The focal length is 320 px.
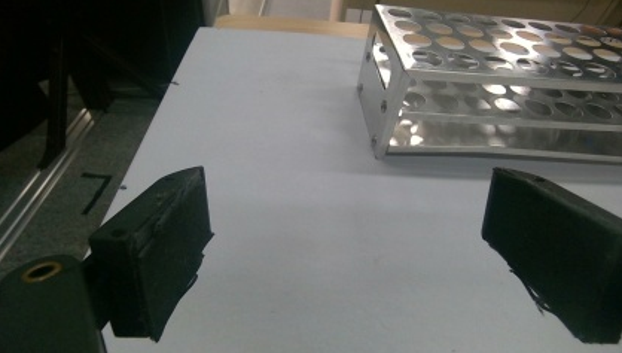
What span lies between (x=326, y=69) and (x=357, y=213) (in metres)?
0.184

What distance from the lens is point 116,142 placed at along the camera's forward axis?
47.57 inches

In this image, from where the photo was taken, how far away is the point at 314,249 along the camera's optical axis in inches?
7.11

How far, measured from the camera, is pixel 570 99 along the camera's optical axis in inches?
8.67

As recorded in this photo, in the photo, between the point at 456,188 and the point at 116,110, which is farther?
the point at 116,110

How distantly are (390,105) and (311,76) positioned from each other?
12.8 centimetres

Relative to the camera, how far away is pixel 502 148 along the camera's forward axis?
9.37 inches

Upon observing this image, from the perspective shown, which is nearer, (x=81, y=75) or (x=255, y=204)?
(x=255, y=204)

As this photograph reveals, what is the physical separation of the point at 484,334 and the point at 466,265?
0.037 metres

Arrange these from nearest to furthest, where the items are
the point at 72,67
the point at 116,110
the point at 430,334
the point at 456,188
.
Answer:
1. the point at 430,334
2. the point at 456,188
3. the point at 72,67
4. the point at 116,110

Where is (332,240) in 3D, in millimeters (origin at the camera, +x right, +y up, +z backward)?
(12, -37, -186)

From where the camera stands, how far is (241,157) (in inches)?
8.91

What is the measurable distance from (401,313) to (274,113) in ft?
0.580

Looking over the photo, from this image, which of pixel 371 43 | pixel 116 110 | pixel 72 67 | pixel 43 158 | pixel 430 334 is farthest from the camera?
pixel 116 110

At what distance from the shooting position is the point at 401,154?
0.801 ft

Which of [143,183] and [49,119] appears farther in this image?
[49,119]

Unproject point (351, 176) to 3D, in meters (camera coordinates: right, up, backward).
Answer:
(0.028, 0.000, -0.223)

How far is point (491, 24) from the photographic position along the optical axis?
9.82 inches

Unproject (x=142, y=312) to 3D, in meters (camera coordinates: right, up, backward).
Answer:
(-0.033, -0.027, -0.063)

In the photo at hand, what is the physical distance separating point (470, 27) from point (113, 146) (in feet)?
4.176

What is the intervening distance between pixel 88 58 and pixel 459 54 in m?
1.399

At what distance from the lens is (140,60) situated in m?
1.279

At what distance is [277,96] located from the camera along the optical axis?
0.938ft
